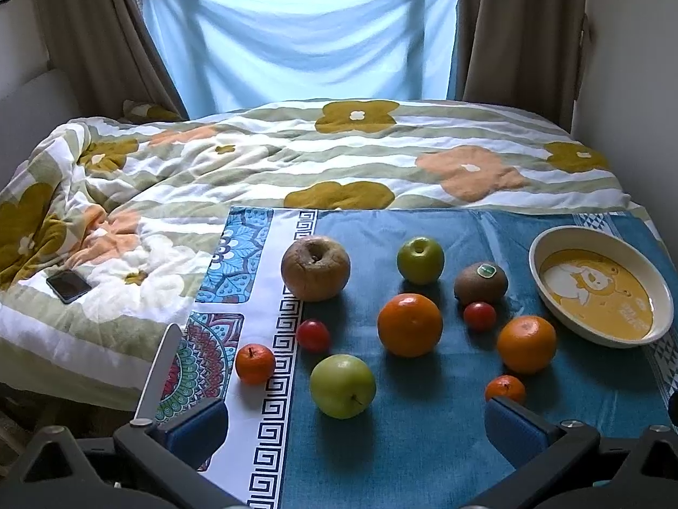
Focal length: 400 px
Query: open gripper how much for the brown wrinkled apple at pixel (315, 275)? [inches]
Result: That'd be about 2.9 in.
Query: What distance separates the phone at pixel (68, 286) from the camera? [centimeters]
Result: Its depth is about 75.2 cm.
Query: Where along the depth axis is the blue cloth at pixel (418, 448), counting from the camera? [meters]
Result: The camera is 0.328 m from the blue cloth at pixel (418, 448).
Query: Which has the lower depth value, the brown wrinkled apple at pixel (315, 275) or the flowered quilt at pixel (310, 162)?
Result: The brown wrinkled apple, by the look of it.
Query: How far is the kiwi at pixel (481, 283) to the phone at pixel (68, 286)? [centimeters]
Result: Best guess: 86.5 cm.
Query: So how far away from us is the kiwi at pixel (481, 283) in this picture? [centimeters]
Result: Its depth is about 41.4 cm.
